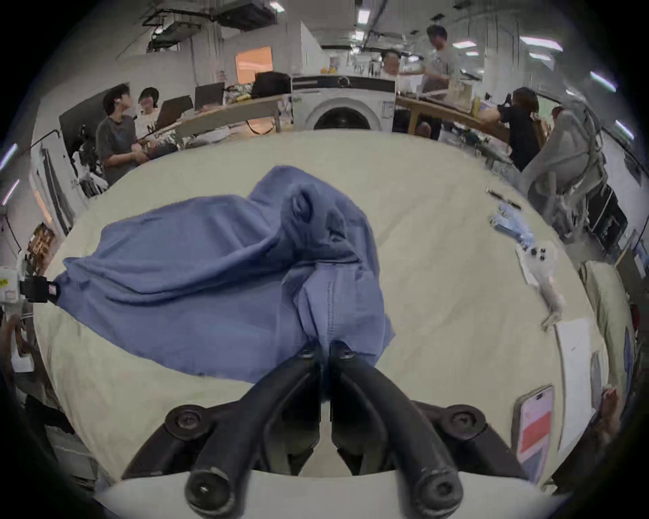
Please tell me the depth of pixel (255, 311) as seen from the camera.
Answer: roughly 16.5cm
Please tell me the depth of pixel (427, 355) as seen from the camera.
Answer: roughly 14.6cm
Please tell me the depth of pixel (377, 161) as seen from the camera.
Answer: roughly 42.6cm
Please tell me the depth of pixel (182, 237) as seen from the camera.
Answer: roughly 22.9cm
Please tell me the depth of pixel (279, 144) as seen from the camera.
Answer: roughly 56.3cm
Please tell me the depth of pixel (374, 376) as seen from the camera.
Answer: roughly 7.1cm
